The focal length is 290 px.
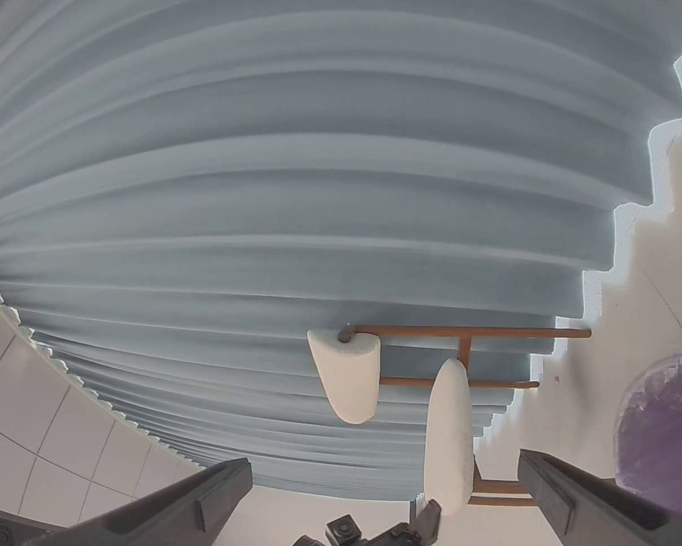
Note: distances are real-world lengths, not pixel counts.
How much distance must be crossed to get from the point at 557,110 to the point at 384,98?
13.50 inches

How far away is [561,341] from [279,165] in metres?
0.973

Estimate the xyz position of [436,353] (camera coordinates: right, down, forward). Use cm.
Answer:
(33.0, 27.4, 95.1)

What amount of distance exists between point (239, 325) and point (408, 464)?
1.702 meters

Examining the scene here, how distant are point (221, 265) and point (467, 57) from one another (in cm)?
75.4

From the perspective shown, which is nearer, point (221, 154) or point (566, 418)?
point (221, 154)

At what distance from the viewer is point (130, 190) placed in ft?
2.291

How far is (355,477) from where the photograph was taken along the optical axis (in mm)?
2266

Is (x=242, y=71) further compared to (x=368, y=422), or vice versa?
(x=368, y=422)

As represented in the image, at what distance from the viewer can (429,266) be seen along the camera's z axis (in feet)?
2.388

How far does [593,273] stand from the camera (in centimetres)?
64.3

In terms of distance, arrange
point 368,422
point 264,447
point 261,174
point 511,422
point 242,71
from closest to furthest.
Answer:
point 242,71, point 261,174, point 511,422, point 368,422, point 264,447

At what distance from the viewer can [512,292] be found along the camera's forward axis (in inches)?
27.13

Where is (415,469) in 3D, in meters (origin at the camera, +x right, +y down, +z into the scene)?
(0.549, 1.514, 1.901)

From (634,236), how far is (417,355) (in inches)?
29.65

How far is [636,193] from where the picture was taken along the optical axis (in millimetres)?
415

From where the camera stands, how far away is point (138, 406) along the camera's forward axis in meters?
1.716

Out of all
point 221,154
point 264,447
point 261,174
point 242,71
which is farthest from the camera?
point 264,447

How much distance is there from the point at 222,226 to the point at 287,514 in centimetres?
402.8

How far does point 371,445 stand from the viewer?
62.67 inches

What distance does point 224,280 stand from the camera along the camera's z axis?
80.9cm

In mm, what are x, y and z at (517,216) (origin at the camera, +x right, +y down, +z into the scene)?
(384, -138, 577)

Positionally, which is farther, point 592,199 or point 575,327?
point 575,327
